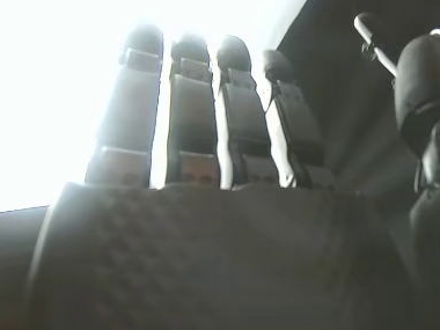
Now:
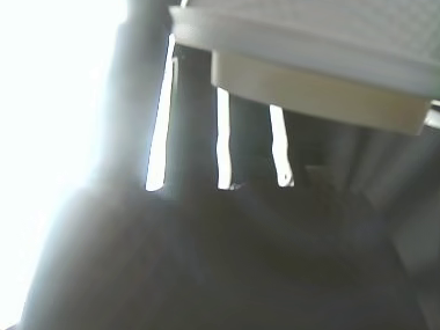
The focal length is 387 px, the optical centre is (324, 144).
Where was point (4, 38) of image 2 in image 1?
out of view
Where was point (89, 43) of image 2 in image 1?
out of view
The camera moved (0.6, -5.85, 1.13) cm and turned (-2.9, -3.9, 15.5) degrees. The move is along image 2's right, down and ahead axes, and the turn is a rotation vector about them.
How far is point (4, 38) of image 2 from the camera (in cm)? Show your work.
Match in image 1: out of view, so can't triangulate
Depth by eye ≈ 49.9 cm
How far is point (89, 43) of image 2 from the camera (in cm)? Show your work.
Match in image 1: out of view, so can't triangulate
Depth by eye ≈ 57.6 cm
